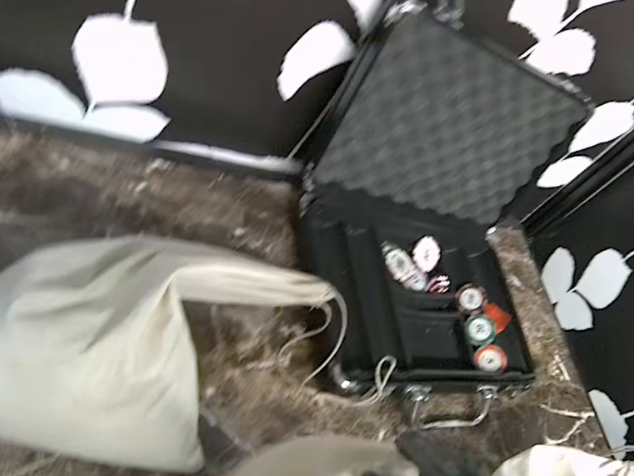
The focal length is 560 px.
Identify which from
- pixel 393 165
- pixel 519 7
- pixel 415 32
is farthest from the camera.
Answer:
pixel 393 165

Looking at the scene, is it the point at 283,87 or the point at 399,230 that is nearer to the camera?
the point at 283,87

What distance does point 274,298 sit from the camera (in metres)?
0.48

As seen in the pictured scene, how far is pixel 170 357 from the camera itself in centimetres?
37.0

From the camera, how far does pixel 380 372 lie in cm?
52.5

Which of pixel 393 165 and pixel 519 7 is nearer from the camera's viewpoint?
pixel 519 7

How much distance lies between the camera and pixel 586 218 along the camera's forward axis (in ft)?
2.84

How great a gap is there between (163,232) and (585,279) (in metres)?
0.65

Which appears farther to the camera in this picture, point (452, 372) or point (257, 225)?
point (257, 225)

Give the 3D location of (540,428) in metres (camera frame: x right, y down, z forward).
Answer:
(0.283, 0.227, 0.653)

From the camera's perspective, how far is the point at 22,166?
526 millimetres

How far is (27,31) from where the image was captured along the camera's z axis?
516 millimetres

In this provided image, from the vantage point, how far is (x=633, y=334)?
77.1cm

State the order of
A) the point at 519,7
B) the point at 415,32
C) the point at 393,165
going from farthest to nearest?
the point at 393,165 → the point at 519,7 → the point at 415,32

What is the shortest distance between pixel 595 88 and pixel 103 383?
0.65 metres

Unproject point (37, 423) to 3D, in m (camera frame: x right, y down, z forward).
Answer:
(-0.161, 0.106, 0.363)

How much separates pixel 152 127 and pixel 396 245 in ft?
0.93

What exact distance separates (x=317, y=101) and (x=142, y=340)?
1.154 feet

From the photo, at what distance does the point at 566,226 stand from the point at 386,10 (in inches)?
21.58

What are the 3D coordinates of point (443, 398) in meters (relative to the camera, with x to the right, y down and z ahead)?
(0.144, 0.169, 0.604)

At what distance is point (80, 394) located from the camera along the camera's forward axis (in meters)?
0.35

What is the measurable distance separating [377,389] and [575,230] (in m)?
0.54

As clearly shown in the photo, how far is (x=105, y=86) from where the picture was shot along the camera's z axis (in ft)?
1.87
